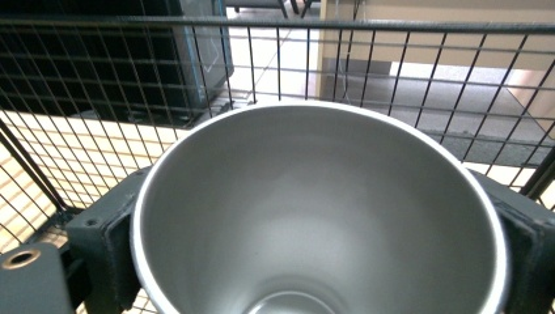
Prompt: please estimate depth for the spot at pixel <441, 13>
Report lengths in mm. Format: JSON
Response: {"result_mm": 1187}

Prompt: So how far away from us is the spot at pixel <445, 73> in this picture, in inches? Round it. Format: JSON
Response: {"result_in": 75}

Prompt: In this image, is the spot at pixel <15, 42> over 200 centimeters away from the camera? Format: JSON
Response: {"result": false}

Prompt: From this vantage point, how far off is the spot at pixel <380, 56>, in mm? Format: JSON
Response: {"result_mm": 1335}

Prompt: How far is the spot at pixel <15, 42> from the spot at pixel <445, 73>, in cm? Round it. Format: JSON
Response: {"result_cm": 227}

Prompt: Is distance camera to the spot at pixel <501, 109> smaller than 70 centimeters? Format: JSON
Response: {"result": false}

